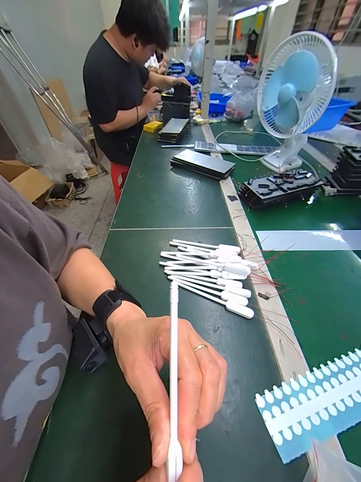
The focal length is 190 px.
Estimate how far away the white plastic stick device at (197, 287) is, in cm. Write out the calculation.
Opposite edges: (168, 277), (247, 304)
Real span ≈ 14.9 cm
Apparent span = √((247 − 168)² + (304 − 277)²) = 83 px
Depth = focal length × real span ÷ apparent span = 190 × 14.9 ÷ 83 = 34.1 cm
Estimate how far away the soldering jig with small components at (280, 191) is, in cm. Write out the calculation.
Opposite edges: (239, 197), (321, 180)
Real span ≈ 23.1 cm
Apparent span = √((321 − 239)² + (197 − 180)²) = 84 px
Depth = focal length × real span ÷ apparent span = 190 × 23.1 ÷ 84 = 52.2 cm
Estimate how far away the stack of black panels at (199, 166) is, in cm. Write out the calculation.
Opposite edges: (173, 156), (230, 173)
Real span ≈ 20.8 cm
Apparent span = √((230 − 173)² + (173 − 156)²) = 59 px
Depth = focal length × real span ÷ apparent span = 190 × 20.8 ÷ 59 = 67.0 cm
